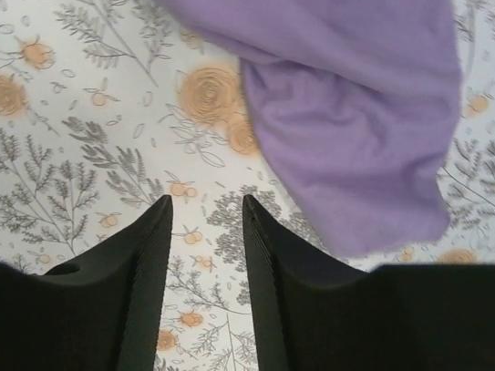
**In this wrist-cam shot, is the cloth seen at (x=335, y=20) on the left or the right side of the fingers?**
Right

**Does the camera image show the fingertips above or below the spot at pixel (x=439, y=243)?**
Above

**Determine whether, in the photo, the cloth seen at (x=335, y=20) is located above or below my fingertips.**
Above

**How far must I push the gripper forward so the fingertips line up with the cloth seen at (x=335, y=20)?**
13.0 cm

